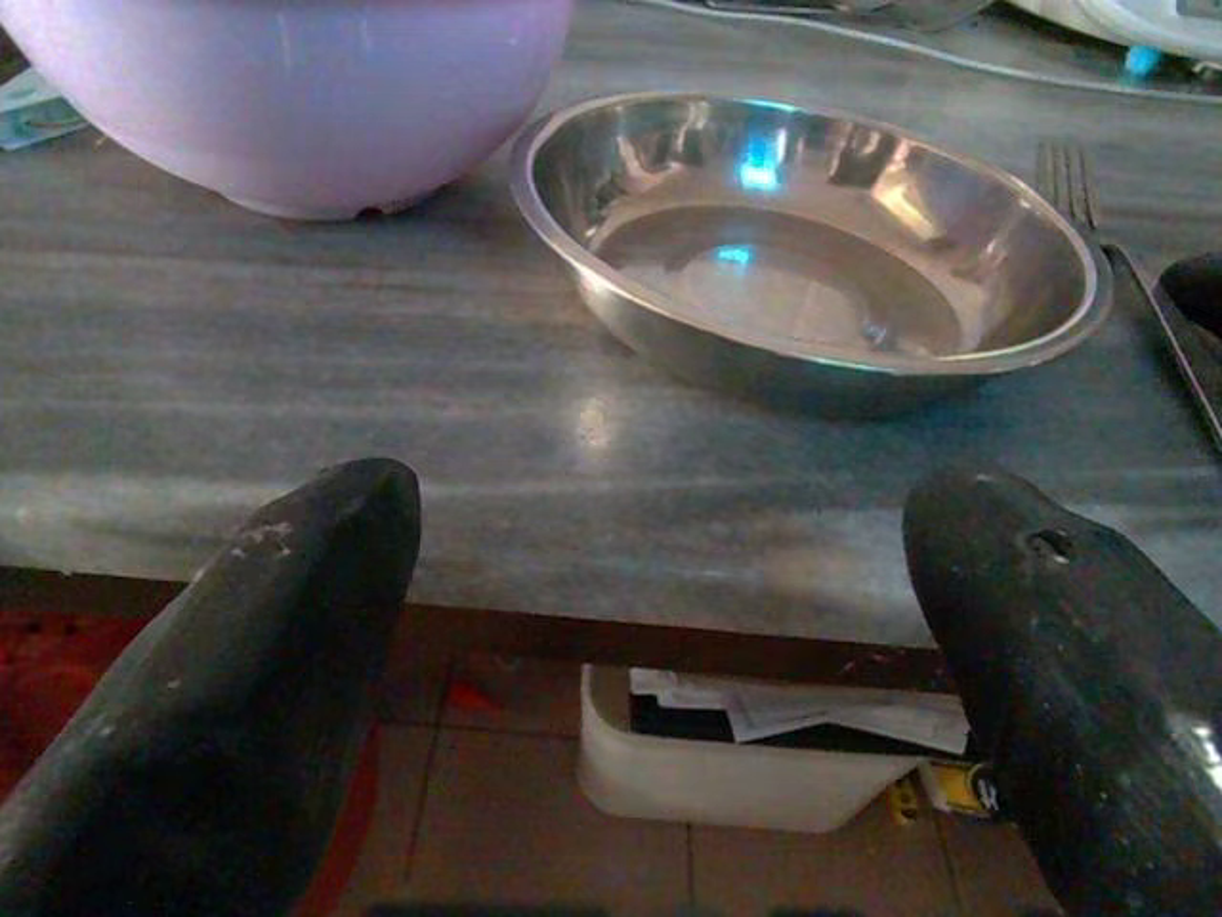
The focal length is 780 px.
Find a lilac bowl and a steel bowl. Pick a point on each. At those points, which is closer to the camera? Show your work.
Lilac bowl: at (312, 109), depth ≈ 16.9 cm
Steel bowl: at (825, 262), depth ≈ 23.6 cm
Compare the depths: 16.9 < 23.6
Answer: lilac bowl
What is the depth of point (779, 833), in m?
0.810
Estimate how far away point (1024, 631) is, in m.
0.073
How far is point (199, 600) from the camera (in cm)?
6.6
